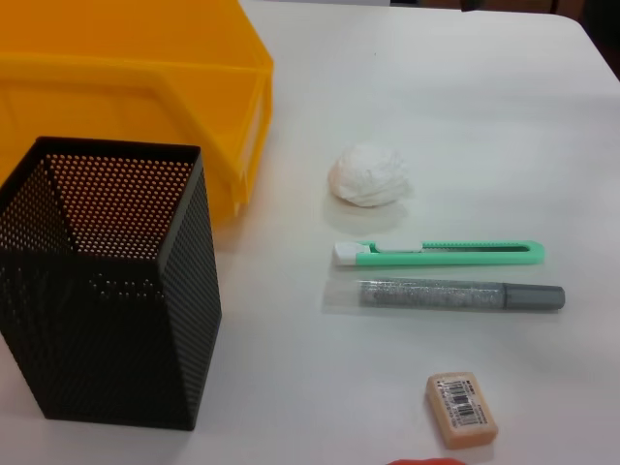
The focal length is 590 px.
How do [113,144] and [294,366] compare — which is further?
[294,366]

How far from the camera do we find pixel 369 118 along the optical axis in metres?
0.481

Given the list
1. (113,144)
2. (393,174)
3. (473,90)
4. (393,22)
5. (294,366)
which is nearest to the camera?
(113,144)

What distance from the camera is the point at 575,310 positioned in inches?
13.06

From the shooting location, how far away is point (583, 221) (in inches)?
15.34

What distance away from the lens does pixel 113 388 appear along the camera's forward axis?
0.251 metres

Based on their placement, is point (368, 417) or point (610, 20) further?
point (610, 20)

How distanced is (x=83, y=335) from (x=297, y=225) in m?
0.178

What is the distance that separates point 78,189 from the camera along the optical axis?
27.0cm

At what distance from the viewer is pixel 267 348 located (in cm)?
30.7

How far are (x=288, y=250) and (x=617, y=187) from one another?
9.44 inches

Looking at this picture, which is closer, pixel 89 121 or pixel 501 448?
pixel 501 448

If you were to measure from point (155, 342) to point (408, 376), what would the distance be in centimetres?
13.2

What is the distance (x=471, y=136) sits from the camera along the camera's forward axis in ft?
1.523

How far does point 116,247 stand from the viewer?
29.0 centimetres

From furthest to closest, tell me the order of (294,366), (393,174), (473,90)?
(473,90) > (393,174) > (294,366)

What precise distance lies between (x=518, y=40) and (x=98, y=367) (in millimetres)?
529

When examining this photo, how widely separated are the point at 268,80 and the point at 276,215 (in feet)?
0.322

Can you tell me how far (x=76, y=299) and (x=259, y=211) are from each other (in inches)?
7.35

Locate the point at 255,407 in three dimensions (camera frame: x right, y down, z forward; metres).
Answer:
(-0.023, 0.082, 0.281)

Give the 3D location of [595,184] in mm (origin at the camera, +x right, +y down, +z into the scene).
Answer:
(206, -36, 420)

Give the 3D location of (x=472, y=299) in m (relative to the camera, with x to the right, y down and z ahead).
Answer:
(0.092, 0.035, 0.323)

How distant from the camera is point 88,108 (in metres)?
0.302
